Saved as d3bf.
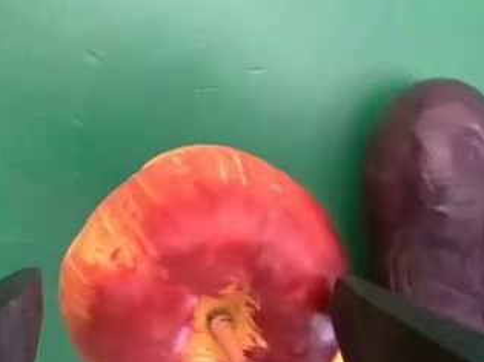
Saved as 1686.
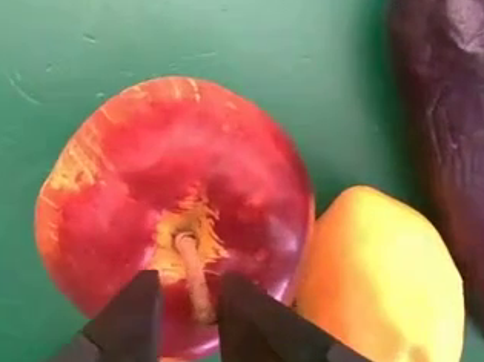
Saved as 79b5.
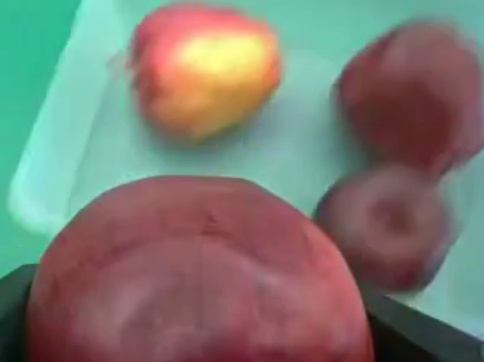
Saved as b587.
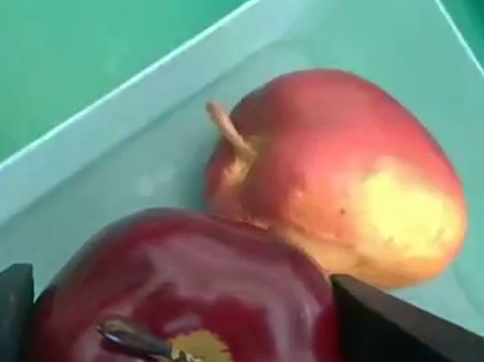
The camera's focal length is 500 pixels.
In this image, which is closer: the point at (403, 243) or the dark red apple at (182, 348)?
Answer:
dark red apple at (182, 348)
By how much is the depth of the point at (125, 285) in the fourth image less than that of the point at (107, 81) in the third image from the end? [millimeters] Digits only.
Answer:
98
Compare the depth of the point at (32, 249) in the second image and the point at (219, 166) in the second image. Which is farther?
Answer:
point at (32, 249) in the second image
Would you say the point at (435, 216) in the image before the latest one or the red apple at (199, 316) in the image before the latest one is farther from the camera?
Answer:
point at (435, 216) in the image before the latest one
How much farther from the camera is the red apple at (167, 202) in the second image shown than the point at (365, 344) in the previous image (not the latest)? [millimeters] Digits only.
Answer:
23
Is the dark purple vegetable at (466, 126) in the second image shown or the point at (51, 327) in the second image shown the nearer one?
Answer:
dark purple vegetable at (466, 126) in the second image shown
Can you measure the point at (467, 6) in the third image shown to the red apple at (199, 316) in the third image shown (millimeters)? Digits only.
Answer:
306
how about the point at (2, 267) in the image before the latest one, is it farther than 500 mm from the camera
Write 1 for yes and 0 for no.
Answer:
0
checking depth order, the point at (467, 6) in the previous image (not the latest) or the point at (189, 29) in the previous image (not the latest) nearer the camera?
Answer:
point at (189, 29) in the previous image (not the latest)
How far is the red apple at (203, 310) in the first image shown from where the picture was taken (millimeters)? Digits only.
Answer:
101
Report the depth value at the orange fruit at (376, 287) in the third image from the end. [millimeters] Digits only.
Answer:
158
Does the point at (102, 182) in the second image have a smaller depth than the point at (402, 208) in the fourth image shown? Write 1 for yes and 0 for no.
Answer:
1
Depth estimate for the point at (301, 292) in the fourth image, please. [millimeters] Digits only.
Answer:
88
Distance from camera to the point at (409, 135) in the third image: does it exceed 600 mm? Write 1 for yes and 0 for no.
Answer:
0
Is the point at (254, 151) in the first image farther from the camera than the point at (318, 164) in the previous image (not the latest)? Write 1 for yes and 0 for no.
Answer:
0
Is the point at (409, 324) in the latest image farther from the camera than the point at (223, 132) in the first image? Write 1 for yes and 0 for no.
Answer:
0
